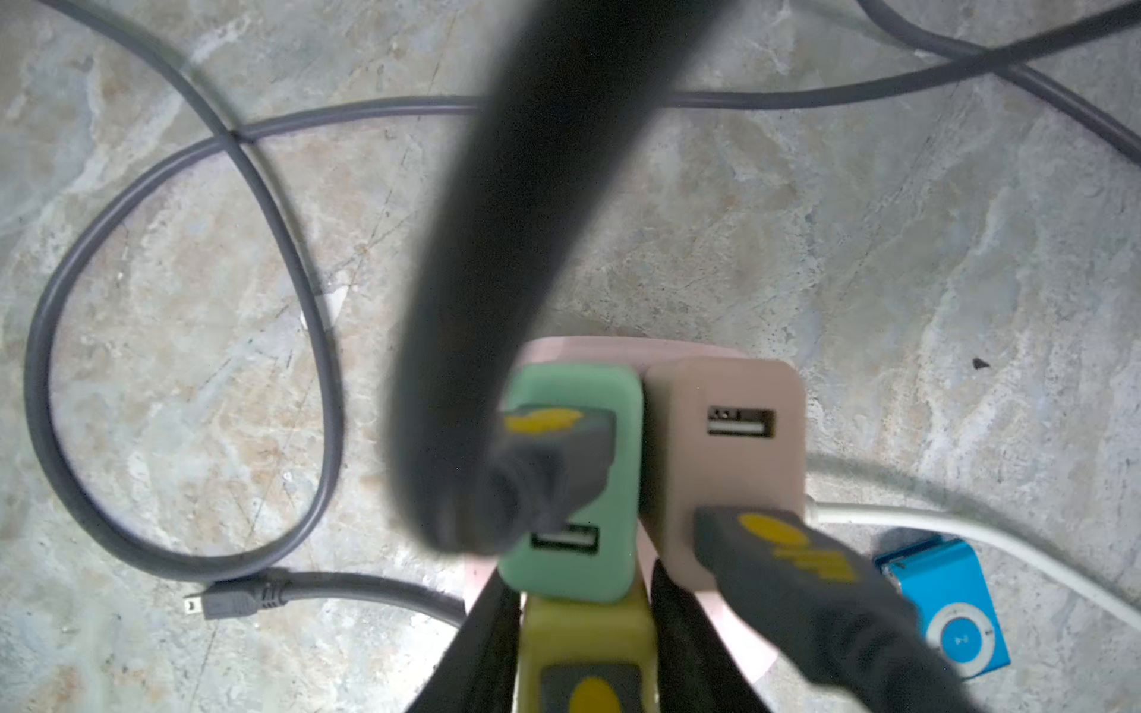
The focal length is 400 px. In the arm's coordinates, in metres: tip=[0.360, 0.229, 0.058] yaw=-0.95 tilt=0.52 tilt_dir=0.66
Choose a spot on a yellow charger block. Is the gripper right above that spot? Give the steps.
Yellow charger block: at (586, 640)
Where the gripper would land: (583, 581)
Offset right in the picture ≈ 0.000 m
Offset up in the picture ≈ 0.002 m
Picture right, in the arm's axes = (cos(yaw), sin(yaw)) = (cos(-0.95), sin(-0.95)) = (0.582, -0.813)
Picture up, in the arm's axes = (-sin(yaw), cos(yaw)) = (0.813, 0.582)
Move = offset right × picture right + offset up × picture up = 0.000 × (0.582, -0.813) + 0.002 × (0.813, 0.582) = (0.002, 0.001) m
Target = tip + move = (0.360, 0.229) + (0.002, 0.001) = (0.362, 0.230) m
Length of the move = √(0.002² + 0.001²) = 0.002 m
Lined up (within 0.02 m)? 0.002 < 0.02, so yes
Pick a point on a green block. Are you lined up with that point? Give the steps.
Green block: at (574, 574)
Where the gripper would land: (583, 581)
Offset right in the picture ≈ -0.001 m
Offset up in the picture ≈ 0.012 m
Picture right, in the arm's axes = (cos(yaw), sin(yaw)) = (cos(-0.95), sin(-0.95)) = (0.582, -0.813)
Picture up, in the arm's axes = (-sin(yaw), cos(yaw)) = (0.813, 0.582)
Move = offset right × picture right + offset up × picture up = -0.001 × (0.582, -0.813) + 0.012 × (0.813, 0.582) = (0.009, 0.008) m
Target = tip + move = (0.360, 0.229) + (0.009, 0.008) = (0.369, 0.237) m
Length of the move = √(0.009² + 0.008²) = 0.012 m
Lined up (within 0.02 m)? 0.012 < 0.02, so yes
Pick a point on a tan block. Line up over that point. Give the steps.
Tan block: at (726, 470)
Where the gripper would land: (583, 581)
Offset right in the picture ≈ 0.027 m
Offset up in the picture ≈ 0.029 m
Picture right, in the arm's axes = (cos(yaw), sin(yaw)) = (cos(-0.95), sin(-0.95)) = (0.582, -0.813)
Picture up, in the arm's axes = (-sin(yaw), cos(yaw)) = (0.813, 0.582)
Move = offset right × picture right + offset up × picture up = 0.027 × (0.582, -0.813) + 0.029 × (0.813, 0.582) = (0.039, -0.005) m
Target = tip + move = (0.360, 0.229) + (0.039, -0.005) = (0.399, 0.224) m
Length of the move = √(0.039² + (-0.005)²) = 0.039 m
Lined up before the move (within 0.02 m)? 0.039 ≥ 0.02, so no
